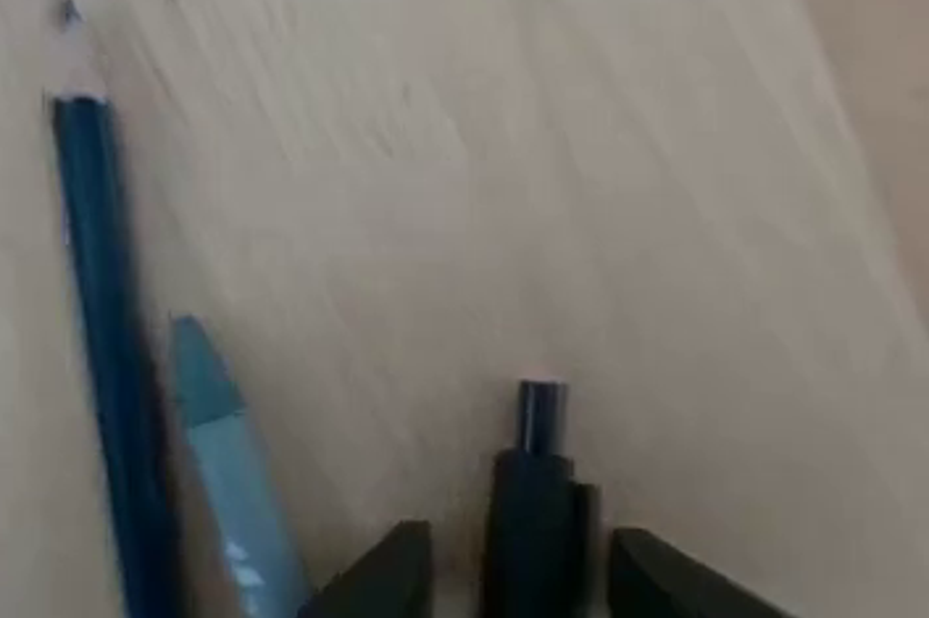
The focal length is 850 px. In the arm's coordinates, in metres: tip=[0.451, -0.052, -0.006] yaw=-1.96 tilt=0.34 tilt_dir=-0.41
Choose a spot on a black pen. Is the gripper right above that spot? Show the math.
Black pen: at (525, 543)
Where the gripper would land: (521, 567)
Gap right in the image ≈ 0.000 m
Gap up in the image ≈ 0.004 m
Image right, in the arm's axes = (cos(yaw), sin(yaw)) = (cos(-1.96), sin(-1.96)) = (-0.379, -0.925)
Image up, in the arm's axes = (-sin(yaw), cos(yaw)) = (0.925, -0.379)
Move = gap right × image right + gap up × image up = 0.000 × (-0.379, -0.925) + 0.004 × (0.925, -0.379) = (0.004, -0.002) m
Target = tip + move = (0.451, -0.052) + (0.004, -0.002) = (0.455, -0.054) m
Length of the move = √(0.004² + (-0.002)²) = 0.004 m
Lined up (within 0.02 m)? 0.004 < 0.02, so yes
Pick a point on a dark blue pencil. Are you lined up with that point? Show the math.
Dark blue pencil: at (109, 345)
Where the gripper would land: (521, 567)
Gap right in the image ≈ -0.050 m
Gap up in the image ≈ 0.028 m
Image right, in the arm's axes = (cos(yaw), sin(yaw)) = (cos(-1.96), sin(-1.96)) = (-0.379, -0.925)
Image up, in the arm's axes = (-sin(yaw), cos(yaw)) = (0.925, -0.379)
Move = gap right × image right + gap up × image up = -0.050 × (-0.379, -0.925) + 0.028 × (0.925, -0.379) = (0.045, 0.036) m
Target = tip + move = (0.451, -0.052) + (0.045, 0.036) = (0.496, -0.016) m
Length of the move = √(0.045² + 0.036²) = 0.058 m
Lined up (within 0.02 m)? 0.058 ≥ 0.02, so no
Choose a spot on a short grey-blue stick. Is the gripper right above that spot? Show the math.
Short grey-blue stick: at (225, 490)
Where the gripper would land: (521, 567)
Gap right in the image ≈ -0.037 m
Gap up in the image ≈ 0.011 m
Image right, in the arm's axes = (cos(yaw), sin(yaw)) = (cos(-1.96), sin(-1.96)) = (-0.379, -0.925)
Image up, in the arm's axes = (-sin(yaw), cos(yaw)) = (0.925, -0.379)
Move = gap right × image right + gap up × image up = -0.037 × (-0.379, -0.925) + 0.011 × (0.925, -0.379) = (0.024, 0.030) m
Target = tip + move = (0.451, -0.052) + (0.024, 0.030) = (0.475, -0.022) m
Length of the move = √(0.024² + 0.030²) = 0.038 m
Lined up (within 0.02 m)? 0.038 ≥ 0.02, so no
